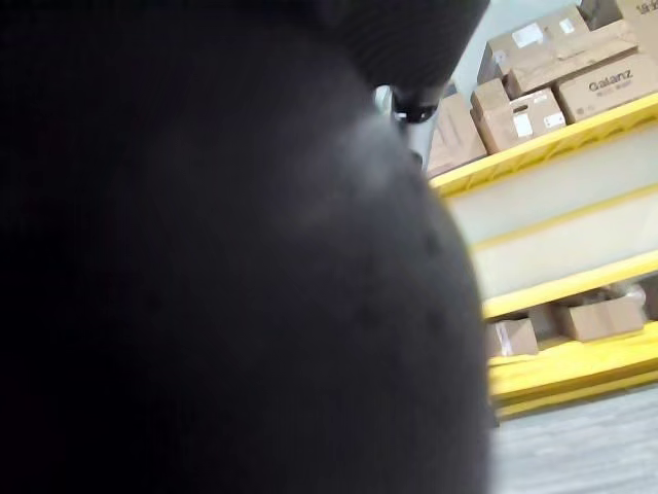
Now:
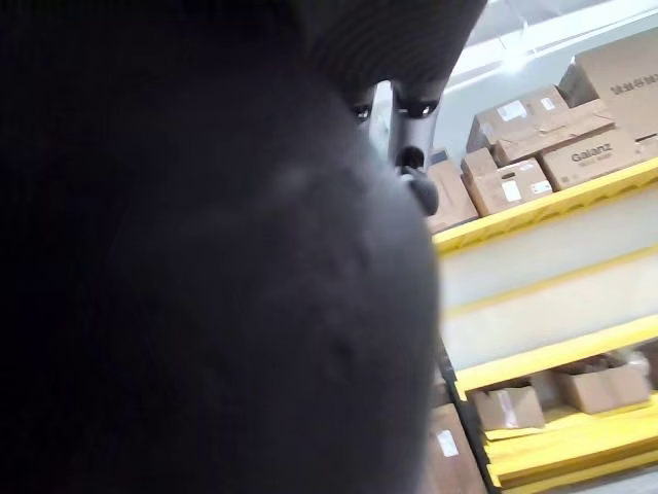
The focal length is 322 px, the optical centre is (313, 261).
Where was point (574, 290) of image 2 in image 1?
[581, 227]
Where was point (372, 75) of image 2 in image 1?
on the gripper
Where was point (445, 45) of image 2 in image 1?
on the gripper
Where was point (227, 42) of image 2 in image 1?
out of view
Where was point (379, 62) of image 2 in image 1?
on the gripper
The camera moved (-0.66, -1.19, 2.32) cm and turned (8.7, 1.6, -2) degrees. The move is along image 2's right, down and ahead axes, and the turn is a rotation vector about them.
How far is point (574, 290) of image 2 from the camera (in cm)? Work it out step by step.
Same point in image 1: (581, 227)
Lens distortion: small
Without the rotation = (581, 227) rotated by (-8.7, -1.6, 2) degrees = (566, 285)
Disparity in x = 566 − 574 = -8 px, too small to triangulate
Depth by eye ≈ 102.6 cm
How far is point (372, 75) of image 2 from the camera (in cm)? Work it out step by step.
Same point in image 1: it moves with the camera, so can't triangulate
Depth by eye ≈ 7.0 cm
